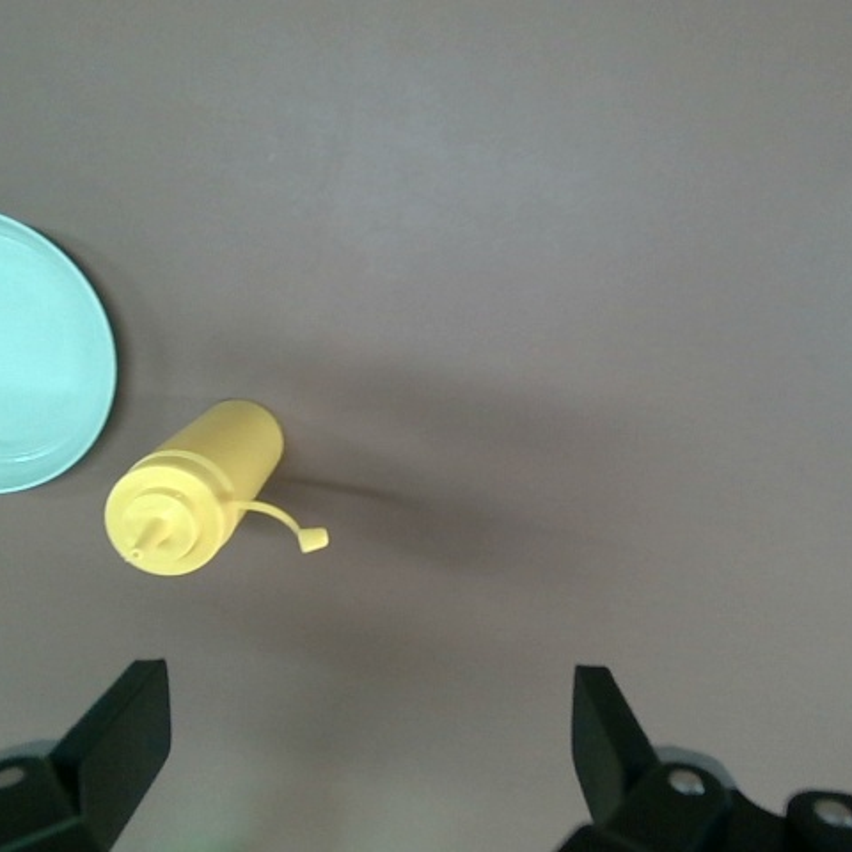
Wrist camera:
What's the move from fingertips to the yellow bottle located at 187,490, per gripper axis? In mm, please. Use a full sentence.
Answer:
In the end effector's own frame, reaching the yellow bottle located at 187,490 takes a move of 107 mm left, 7 mm up and 188 mm forward.
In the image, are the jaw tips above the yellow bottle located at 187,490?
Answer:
No.
